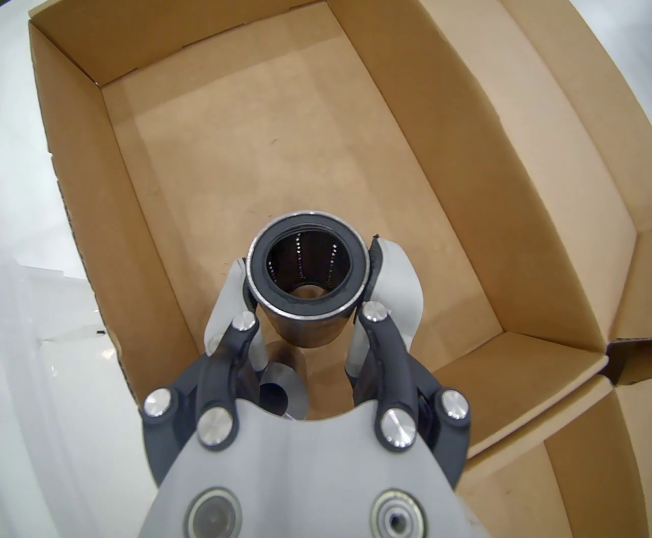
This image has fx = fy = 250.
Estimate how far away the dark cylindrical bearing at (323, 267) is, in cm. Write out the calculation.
Physical size ≈ 5.2 cm
Edge pixels: (262, 307), (363, 242)
Size in pixels = √((363 - 262)² + (307 - 242)²) = 120 px
Depth = focal length · physical size / size in pixels = 250 · 5.2 / 120 = 10.8 cm
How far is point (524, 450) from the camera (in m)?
0.099
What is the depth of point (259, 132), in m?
0.181
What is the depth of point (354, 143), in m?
0.181
